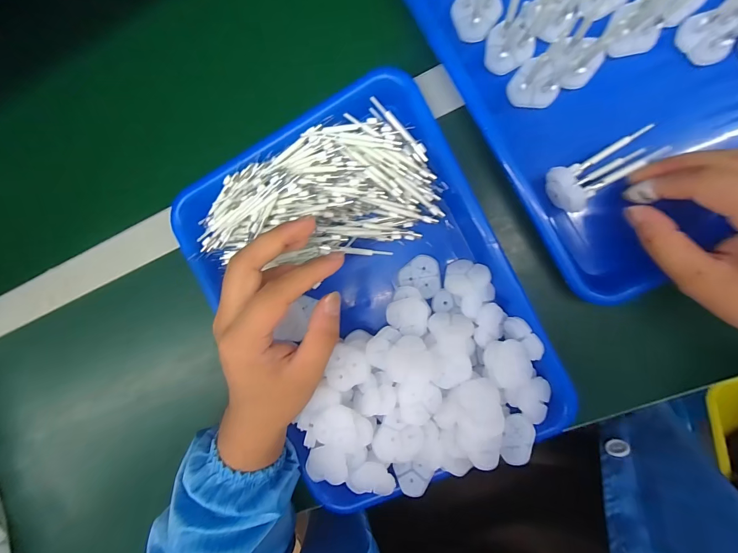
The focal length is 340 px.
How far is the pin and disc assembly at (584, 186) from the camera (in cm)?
26.2
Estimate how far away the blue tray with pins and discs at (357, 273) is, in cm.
29.2
